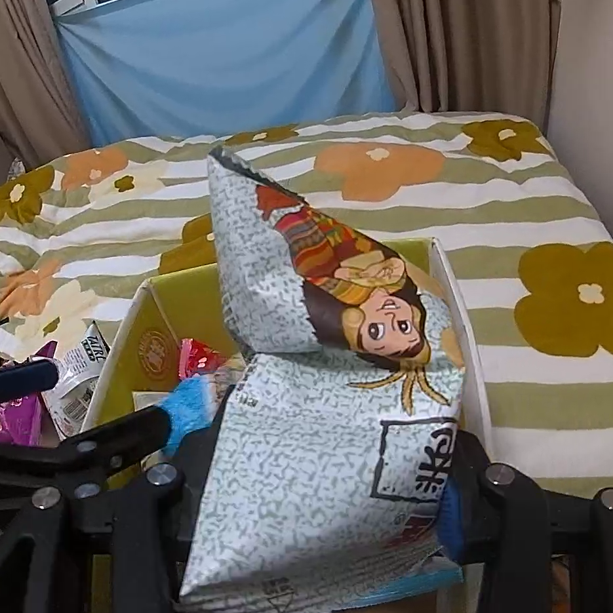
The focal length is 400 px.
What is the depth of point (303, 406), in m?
0.089
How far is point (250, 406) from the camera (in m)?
0.089
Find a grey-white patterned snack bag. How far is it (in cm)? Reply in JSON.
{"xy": [334, 447], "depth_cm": 8.1}
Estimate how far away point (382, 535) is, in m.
0.078
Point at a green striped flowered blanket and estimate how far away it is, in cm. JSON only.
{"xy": [58, 248], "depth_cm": 97.8}
